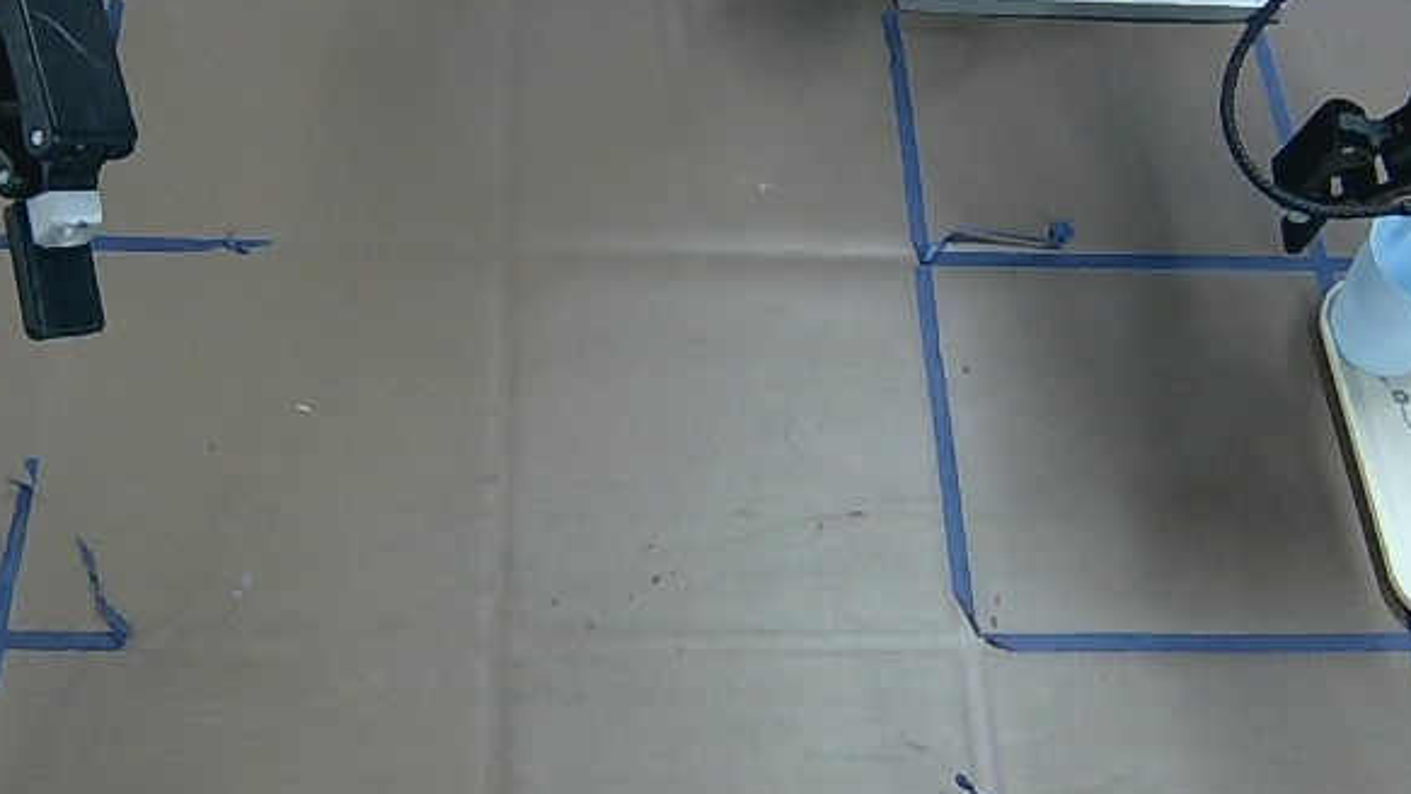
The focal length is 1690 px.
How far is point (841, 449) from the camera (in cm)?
91.8
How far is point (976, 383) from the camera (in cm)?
94.2
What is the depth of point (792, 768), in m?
0.830
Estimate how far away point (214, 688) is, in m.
0.835
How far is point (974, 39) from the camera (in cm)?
107.1
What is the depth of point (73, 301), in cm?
46.7
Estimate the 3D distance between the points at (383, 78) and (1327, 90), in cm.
59.0
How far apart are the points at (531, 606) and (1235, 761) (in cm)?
36.0
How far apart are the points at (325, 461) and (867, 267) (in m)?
0.331
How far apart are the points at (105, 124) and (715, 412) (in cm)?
50.5
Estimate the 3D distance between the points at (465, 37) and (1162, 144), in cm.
43.5
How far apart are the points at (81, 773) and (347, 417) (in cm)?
22.6
